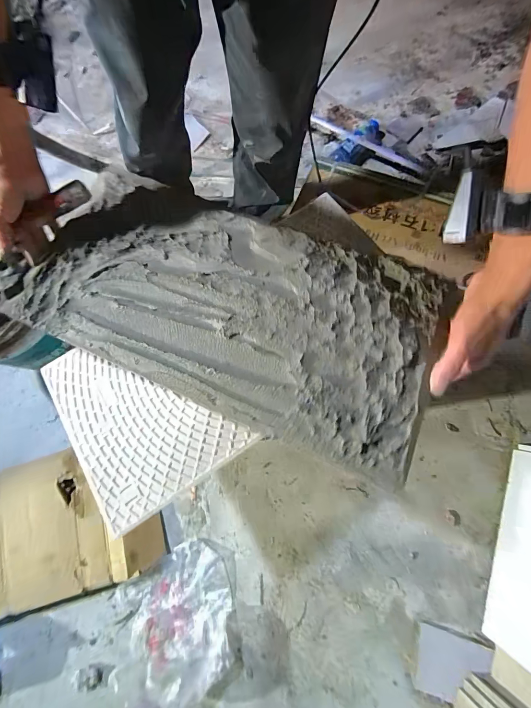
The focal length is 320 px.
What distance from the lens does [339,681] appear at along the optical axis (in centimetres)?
75.3

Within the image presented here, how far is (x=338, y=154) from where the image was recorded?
996 mm

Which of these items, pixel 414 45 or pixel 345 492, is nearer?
pixel 345 492

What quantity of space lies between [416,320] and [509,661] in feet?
2.56

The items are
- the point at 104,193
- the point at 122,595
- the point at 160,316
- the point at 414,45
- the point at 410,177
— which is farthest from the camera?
the point at 414,45

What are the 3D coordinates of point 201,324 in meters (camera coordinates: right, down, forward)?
(-0.092, -0.045, 0.451)

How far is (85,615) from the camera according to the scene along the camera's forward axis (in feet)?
2.59

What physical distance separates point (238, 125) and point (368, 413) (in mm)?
541

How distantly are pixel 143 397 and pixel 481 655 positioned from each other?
0.90 meters

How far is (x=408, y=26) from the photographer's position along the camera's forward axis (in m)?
1.26

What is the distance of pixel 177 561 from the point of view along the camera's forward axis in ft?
2.64

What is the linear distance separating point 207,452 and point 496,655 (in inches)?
30.70

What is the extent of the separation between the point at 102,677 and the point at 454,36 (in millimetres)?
2356

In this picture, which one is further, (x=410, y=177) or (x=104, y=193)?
(x=410, y=177)

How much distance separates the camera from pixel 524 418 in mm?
895

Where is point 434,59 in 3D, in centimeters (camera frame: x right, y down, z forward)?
(67.0, -117.7, 122.8)

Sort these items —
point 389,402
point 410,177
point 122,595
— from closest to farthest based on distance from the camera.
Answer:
point 389,402, point 122,595, point 410,177

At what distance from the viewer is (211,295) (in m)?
0.46

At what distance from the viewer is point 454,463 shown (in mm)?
855

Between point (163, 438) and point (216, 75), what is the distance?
1.28 meters

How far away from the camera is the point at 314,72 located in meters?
0.54

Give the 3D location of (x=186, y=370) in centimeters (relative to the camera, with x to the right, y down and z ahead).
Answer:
(-10.7, 2.0, 43.3)
